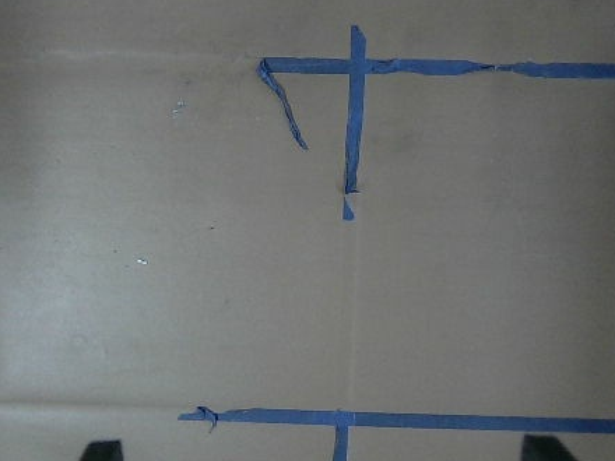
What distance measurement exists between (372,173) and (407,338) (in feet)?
0.38

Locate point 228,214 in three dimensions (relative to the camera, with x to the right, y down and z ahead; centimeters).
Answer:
(-5.4, -1.1, 43.8)

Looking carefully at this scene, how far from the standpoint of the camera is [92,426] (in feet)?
1.48

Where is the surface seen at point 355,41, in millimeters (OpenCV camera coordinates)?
(32, -125, 429)

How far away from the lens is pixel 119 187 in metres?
0.43

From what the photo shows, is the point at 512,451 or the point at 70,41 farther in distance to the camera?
the point at 512,451

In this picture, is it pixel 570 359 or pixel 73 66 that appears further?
pixel 570 359

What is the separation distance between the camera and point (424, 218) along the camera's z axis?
1.458 feet

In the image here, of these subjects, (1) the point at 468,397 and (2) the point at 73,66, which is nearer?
(2) the point at 73,66

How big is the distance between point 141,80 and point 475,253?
0.25 m

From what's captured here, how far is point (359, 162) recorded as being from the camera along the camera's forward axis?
0.44 metres

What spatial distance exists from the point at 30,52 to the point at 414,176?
0.27 meters

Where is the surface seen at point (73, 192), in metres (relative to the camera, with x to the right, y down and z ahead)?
(-0.158, -0.026, 0.432)

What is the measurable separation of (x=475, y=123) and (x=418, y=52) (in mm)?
61

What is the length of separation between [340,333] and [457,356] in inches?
3.25

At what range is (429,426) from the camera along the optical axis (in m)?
0.46

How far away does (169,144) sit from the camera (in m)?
0.43

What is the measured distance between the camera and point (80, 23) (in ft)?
1.38

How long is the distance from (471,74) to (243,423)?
0.931 ft

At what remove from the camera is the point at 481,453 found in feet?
1.52

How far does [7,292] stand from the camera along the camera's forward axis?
438mm
